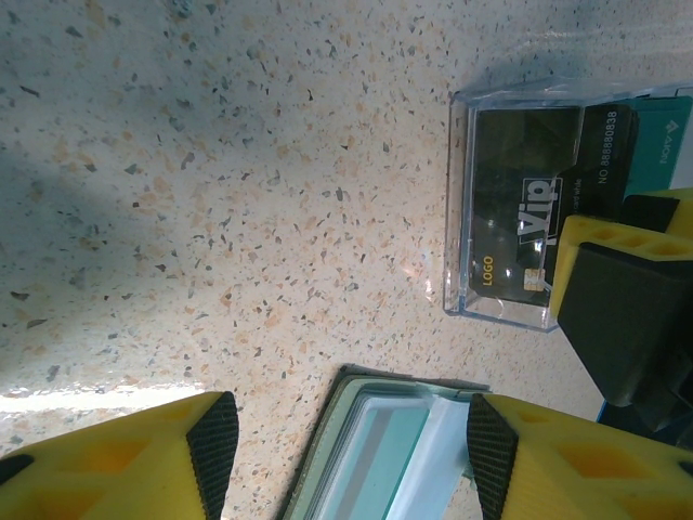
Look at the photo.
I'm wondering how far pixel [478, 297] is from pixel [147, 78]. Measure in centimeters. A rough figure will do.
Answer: Around 17 cm.
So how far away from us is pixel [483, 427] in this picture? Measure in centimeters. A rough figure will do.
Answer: 8 cm or so.
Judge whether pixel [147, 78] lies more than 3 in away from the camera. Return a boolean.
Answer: True
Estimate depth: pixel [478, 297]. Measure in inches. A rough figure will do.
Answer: I'd estimate 8 in.
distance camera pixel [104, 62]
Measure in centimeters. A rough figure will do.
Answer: Approximately 9 cm.
